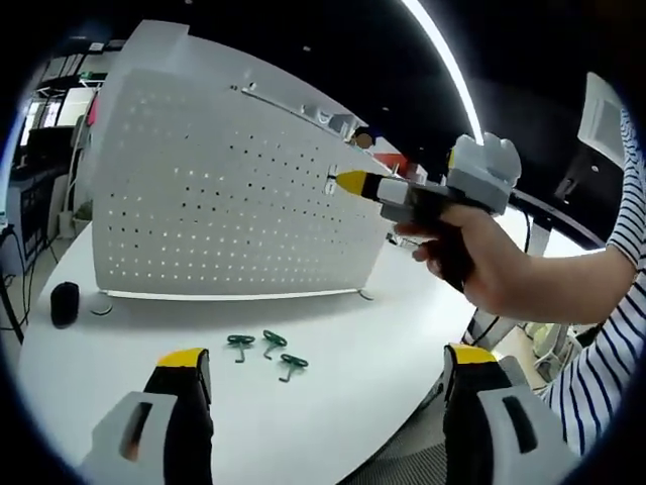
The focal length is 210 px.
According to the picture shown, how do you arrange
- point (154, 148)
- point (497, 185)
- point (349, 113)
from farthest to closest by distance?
1. point (349, 113)
2. point (154, 148)
3. point (497, 185)

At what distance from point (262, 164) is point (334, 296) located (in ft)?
1.291

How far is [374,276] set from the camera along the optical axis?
88.5 centimetres

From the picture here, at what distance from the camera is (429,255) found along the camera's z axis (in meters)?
0.192

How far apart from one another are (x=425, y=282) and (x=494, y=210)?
3.405ft

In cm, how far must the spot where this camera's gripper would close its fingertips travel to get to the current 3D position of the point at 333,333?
31.7

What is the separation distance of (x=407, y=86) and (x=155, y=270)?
324.0cm

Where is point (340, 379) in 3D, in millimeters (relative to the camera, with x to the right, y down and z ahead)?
(25, 208, 298)

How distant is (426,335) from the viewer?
518 mm

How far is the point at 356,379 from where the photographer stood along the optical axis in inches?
12.10

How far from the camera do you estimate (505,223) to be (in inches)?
146.47

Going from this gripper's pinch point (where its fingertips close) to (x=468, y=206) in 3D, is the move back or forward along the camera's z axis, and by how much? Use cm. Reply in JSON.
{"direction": "forward", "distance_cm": 2.5}

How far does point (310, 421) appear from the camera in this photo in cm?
20.7

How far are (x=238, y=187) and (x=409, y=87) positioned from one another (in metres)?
3.077

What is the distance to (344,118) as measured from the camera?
8.734 ft

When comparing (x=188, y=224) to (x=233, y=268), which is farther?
(x=233, y=268)

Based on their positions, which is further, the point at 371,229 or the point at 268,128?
the point at 371,229

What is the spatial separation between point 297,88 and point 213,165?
3069mm

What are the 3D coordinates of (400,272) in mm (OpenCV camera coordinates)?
(399, 120, 1085)

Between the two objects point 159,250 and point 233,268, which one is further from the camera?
point 233,268

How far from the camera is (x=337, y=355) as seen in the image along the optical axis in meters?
0.356

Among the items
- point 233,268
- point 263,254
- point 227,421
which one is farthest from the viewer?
point 263,254

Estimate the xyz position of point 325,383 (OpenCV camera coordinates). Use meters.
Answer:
(0.001, 0.205, 0.282)

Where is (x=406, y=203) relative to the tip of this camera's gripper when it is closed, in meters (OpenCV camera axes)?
(0.073, -0.090, 0.049)

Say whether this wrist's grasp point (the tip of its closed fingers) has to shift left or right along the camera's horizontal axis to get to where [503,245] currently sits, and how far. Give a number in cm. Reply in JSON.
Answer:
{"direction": "right", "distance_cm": 15.0}

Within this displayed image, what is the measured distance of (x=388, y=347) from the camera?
0.423 metres

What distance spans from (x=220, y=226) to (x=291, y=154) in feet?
0.577
